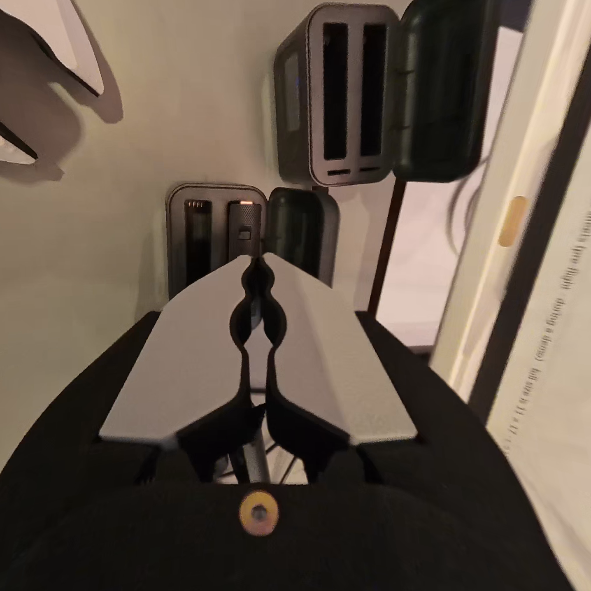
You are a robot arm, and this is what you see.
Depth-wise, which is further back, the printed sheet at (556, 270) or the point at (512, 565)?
printed sheet at (556, 270)
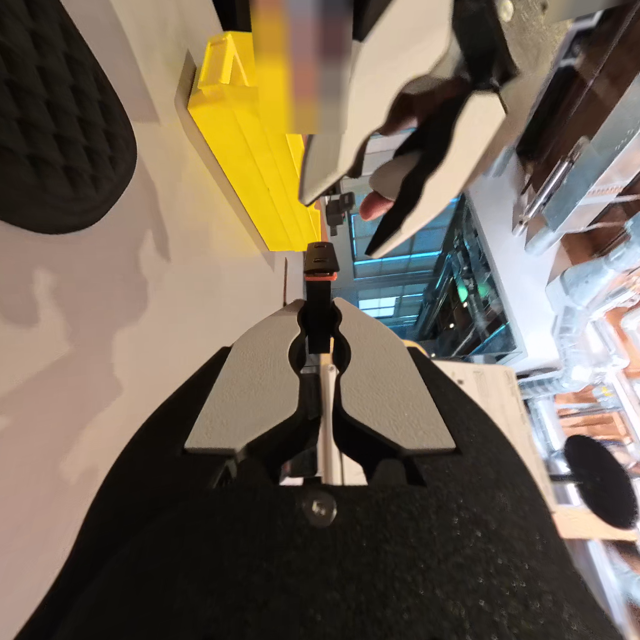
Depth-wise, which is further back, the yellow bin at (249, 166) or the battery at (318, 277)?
yellow bin
